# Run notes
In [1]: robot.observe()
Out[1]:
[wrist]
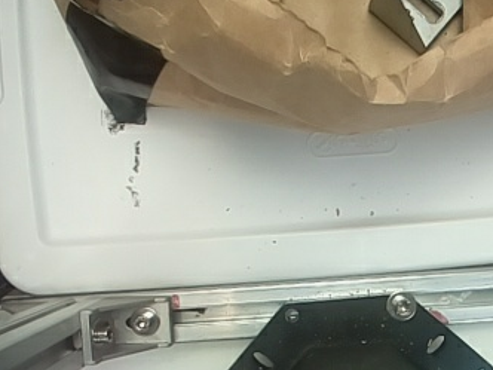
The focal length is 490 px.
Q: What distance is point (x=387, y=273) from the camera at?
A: I'd say 0.248 m.
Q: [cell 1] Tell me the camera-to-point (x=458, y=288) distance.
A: Maybe 0.240 m.
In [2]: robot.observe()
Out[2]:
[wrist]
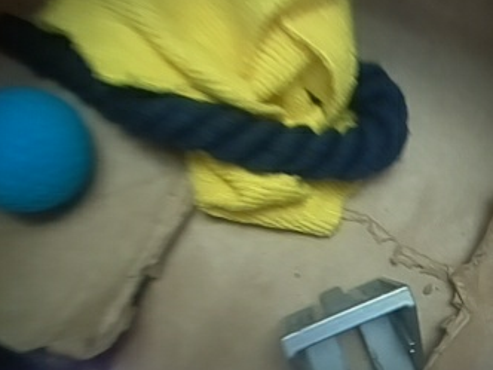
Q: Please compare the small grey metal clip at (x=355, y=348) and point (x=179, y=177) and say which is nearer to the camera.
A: Should be the small grey metal clip at (x=355, y=348).
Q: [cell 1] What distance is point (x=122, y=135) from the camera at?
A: Approximately 0.277 m.
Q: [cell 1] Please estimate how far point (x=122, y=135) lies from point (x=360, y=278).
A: I'd say 0.149 m.
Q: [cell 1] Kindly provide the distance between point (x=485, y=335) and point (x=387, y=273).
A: Straight line: 0.060 m.
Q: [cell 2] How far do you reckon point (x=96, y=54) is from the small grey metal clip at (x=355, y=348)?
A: Close to 0.125 m.
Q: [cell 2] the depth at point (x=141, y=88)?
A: It's about 0.160 m away.
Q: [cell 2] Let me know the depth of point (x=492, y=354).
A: Somewhere near 0.157 m.
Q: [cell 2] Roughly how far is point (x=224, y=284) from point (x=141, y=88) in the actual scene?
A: About 0.072 m.
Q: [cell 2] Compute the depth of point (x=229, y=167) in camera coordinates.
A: Roughly 0.158 m.
